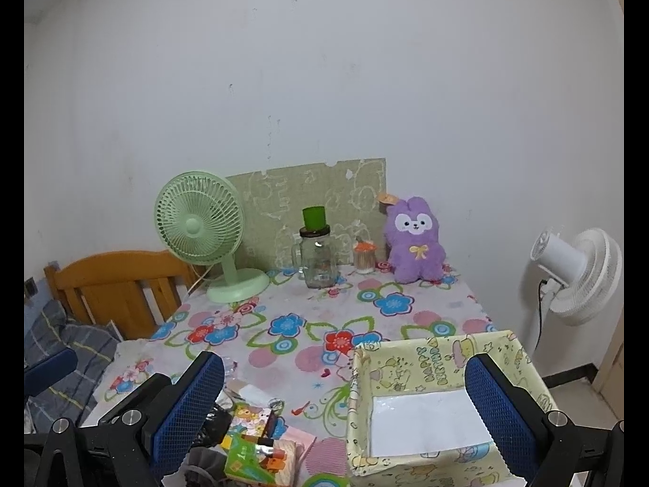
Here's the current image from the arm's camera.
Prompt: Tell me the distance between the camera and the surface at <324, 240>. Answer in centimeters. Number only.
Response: 66.7

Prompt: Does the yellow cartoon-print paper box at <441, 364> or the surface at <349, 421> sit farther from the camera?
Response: yellow cartoon-print paper box at <441, 364>

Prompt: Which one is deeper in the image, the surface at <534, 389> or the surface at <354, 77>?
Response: surface at <354, 77>

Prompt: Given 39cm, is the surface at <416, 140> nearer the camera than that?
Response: No.

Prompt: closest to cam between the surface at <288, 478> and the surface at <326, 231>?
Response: surface at <288, 478>

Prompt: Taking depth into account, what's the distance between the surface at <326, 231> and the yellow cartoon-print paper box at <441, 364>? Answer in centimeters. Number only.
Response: 41.7

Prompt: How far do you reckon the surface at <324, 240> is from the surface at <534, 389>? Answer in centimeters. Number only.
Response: 52.6

